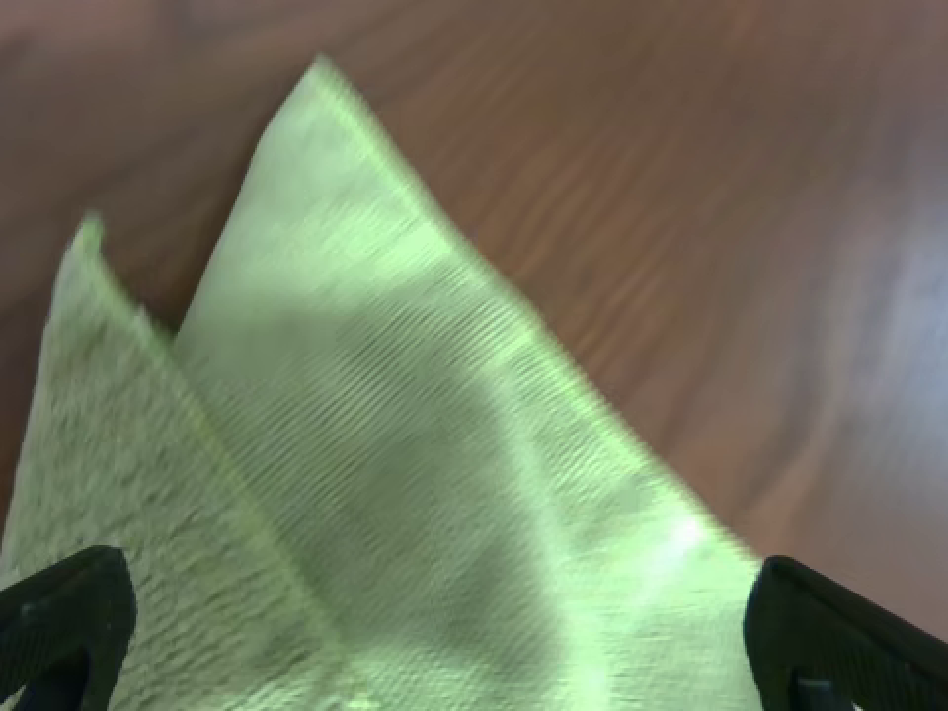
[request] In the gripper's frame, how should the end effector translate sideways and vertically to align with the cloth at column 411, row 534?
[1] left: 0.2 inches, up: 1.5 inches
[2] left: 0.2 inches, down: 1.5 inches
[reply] [2] left: 0.2 inches, down: 1.5 inches
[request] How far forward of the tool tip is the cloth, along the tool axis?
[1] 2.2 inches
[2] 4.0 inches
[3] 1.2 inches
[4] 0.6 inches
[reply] [1] 2.2 inches
